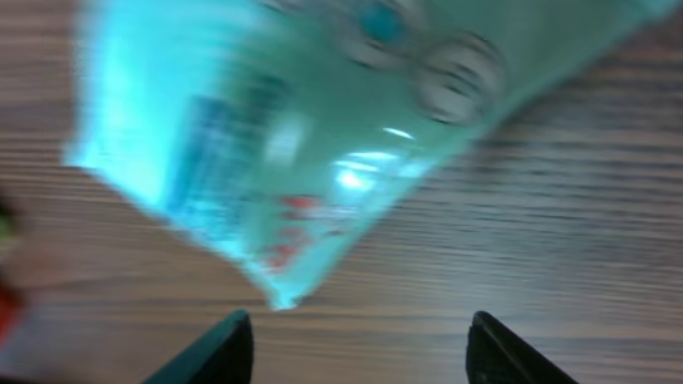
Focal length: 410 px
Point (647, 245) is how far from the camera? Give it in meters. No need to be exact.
0.10 meters
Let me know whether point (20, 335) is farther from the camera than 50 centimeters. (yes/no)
no
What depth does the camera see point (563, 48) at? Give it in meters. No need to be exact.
0.08 meters
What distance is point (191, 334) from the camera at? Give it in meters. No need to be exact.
0.22 meters
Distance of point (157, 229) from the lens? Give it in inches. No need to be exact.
6 inches
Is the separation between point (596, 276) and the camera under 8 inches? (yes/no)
yes
